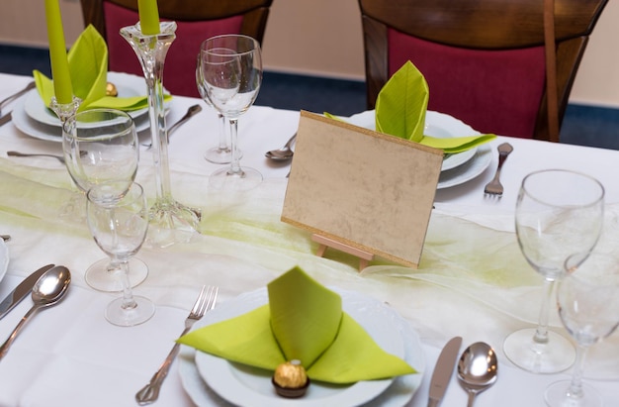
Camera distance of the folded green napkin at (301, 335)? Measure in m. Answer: 1.32 m.
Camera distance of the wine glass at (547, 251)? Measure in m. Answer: 1.35 m.
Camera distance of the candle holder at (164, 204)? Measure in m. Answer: 1.63 m.
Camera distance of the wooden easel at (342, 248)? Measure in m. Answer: 1.54 m.
